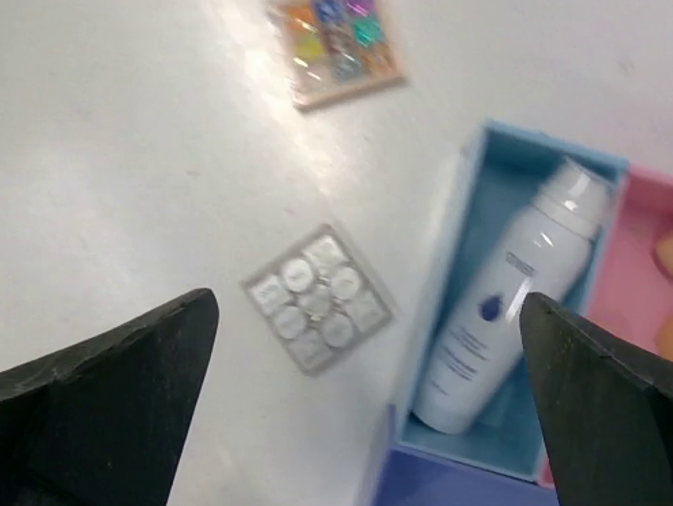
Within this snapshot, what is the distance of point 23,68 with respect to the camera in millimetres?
347

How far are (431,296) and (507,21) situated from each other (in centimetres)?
18.0

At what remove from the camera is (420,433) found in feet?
0.927

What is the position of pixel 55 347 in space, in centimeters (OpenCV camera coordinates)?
(-17.5, 5.9, 35.2)

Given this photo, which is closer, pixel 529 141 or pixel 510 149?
pixel 529 141

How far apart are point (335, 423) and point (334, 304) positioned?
0.246 ft

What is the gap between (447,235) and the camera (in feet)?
1.084

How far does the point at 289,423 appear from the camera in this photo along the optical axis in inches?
13.47

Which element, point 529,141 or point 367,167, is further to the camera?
point 367,167

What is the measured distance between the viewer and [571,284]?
0.848 ft

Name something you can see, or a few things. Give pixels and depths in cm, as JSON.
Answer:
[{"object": "white plastic bottle", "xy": [512, 295], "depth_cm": 25.7}, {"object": "small flat multicoloured palette", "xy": [337, 40], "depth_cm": 32.7}, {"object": "small flat grey palette", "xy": [315, 300], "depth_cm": 33.4}]

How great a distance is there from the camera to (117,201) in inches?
13.60

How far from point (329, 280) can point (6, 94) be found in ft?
0.763

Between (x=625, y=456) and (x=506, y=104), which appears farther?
(x=506, y=104)

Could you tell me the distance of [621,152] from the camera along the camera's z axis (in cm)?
32.0

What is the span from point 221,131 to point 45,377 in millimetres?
267

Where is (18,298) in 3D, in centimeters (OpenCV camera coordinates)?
(-19.8, 2.8, 35.2)

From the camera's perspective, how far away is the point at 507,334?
264 millimetres
